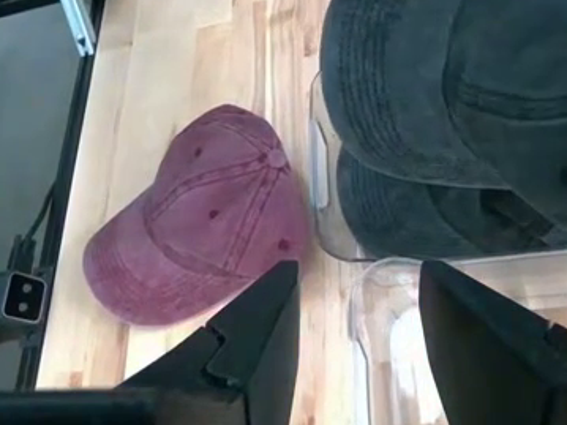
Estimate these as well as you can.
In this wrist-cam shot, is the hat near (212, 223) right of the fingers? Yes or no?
no
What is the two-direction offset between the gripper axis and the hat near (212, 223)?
9.8 centimeters to the left, 11.4 centimeters down
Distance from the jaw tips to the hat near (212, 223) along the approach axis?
about 28.6 centimeters
